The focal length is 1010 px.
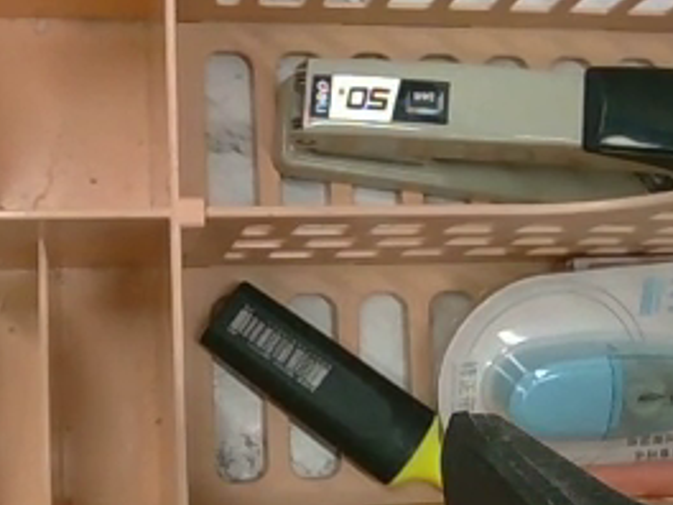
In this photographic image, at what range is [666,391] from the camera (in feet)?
1.022

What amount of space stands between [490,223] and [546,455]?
146mm

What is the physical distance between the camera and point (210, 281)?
0.316 meters

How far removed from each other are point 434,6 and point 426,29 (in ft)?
0.052

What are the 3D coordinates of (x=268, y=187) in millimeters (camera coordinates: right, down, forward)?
(-22, -21, 327)

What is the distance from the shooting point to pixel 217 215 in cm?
23.5

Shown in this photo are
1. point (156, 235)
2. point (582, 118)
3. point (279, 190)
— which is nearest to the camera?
point (156, 235)

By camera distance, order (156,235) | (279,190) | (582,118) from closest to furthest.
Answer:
1. (156,235)
2. (582,118)
3. (279,190)

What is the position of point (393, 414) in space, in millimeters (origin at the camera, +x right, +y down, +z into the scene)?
(17, 50, 307)

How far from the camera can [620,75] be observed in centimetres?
29.9

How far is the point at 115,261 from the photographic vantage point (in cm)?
29.3

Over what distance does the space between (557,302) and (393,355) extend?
5.4 centimetres

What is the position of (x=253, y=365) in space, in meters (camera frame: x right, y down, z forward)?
(-0.026, 0.035, 0.304)

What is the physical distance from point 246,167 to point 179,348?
11.2 centimetres

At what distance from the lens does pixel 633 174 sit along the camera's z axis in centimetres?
33.4

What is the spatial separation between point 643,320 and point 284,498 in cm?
12.5

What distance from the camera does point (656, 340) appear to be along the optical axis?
320 millimetres

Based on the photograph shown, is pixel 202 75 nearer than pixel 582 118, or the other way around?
pixel 582 118

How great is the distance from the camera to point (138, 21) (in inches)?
12.83

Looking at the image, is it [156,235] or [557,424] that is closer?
[156,235]

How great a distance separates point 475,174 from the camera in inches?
12.86

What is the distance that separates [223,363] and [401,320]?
0.197ft
